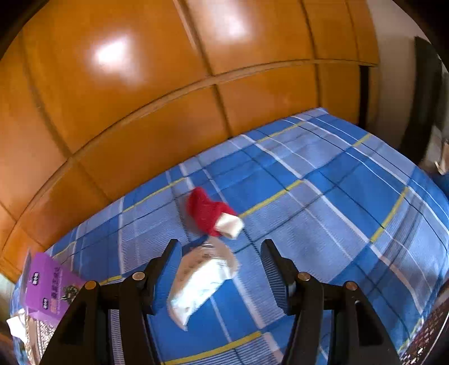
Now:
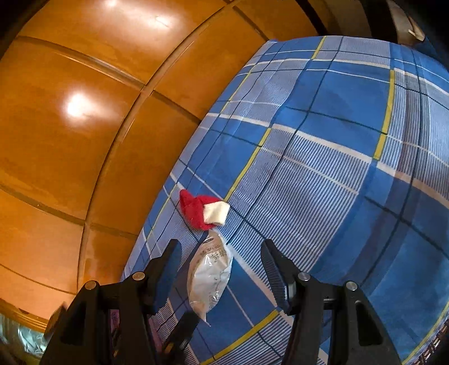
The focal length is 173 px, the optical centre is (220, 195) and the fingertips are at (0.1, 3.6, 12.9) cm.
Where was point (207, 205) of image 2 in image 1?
[225, 214]
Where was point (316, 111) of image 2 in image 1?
[341, 188]
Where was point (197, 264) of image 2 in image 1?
[198, 265]
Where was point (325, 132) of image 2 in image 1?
[343, 207]
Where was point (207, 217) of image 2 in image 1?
[219, 225]
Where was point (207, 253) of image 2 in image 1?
[213, 258]
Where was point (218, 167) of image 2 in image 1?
[240, 186]
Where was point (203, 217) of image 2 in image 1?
[216, 223]
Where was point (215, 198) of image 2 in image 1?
[233, 212]
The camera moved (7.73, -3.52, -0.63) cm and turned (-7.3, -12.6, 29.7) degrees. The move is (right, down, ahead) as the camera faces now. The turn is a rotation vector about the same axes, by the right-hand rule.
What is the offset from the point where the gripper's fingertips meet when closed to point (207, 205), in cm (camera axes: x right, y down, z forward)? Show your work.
Match in image 1: (225, 214)
Lens distortion: small
With the camera's turn undone = (225, 214) rotated by (7.3, 12.6, -29.7) degrees = (266, 178)
Shift in x = 266 − 207 = 59 px
Pixels from centre = 266 − 220 = 46 px
Depth = (focal length × move right − pixels from centre × move ahead) / shift = (173 × 7.73 − 46 × (-0.63)) / 59 = (1337.29 − (-28.98)) / 59 = 1366.27 / 59 = 23.2 cm
Right of the camera = (x − centre x) × depth / focal length = (207 − 220) × 23.2 / 173 = -1.7 cm
Down from the camera = (y − centre y) × depth / focal length = (205 − 195) × 23.2 / 173 = 1.3 cm
Offset = (right, down, depth) − fingertips = (-1.7, 1.3, 23.2) − (0.1, 3.6, 12.9) = (-1.8, -2.3, 10.3) cm
Between the fingers? no
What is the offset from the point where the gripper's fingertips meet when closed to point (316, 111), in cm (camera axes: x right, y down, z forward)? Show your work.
Match in image 1: (341, 188)
Lens distortion: too large to triangulate
Depth by eye ≈ 18.3 cm
Right of the camera ≈ 12.7 cm
Down from the camera ≈ -11.2 cm
Offset = (right, down, depth) − fingertips = (12.7, -11.2, 18.3) − (0.1, 3.6, 12.9) = (12.6, -14.8, 5.4) cm
Between the fingers? no
